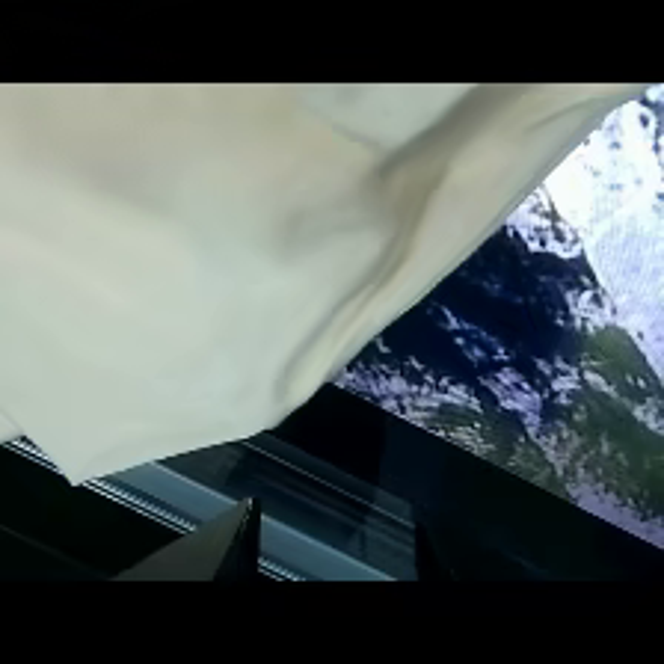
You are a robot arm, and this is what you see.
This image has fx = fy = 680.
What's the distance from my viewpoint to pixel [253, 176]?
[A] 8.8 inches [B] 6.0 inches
A
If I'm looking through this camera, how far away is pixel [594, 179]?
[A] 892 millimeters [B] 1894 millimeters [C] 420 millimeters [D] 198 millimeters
D
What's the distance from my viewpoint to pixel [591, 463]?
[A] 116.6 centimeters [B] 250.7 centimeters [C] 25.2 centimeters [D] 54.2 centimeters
C
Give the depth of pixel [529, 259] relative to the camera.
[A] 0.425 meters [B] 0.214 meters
B
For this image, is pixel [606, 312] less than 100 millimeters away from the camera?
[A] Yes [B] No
B
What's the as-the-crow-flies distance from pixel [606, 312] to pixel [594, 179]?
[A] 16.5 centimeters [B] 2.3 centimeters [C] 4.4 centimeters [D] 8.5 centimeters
C
